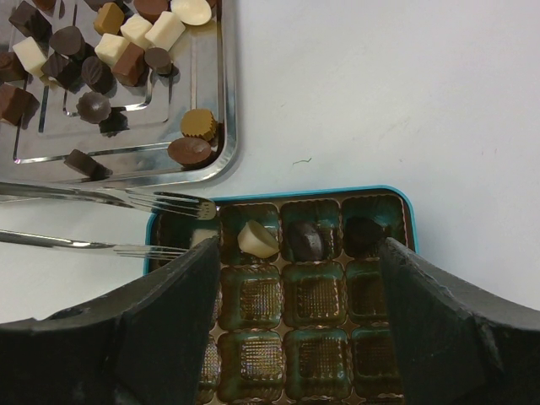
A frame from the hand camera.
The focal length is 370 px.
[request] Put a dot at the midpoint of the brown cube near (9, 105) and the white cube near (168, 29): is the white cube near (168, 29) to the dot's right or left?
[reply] right
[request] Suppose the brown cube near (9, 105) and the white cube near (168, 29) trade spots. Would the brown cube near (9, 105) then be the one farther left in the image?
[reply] no
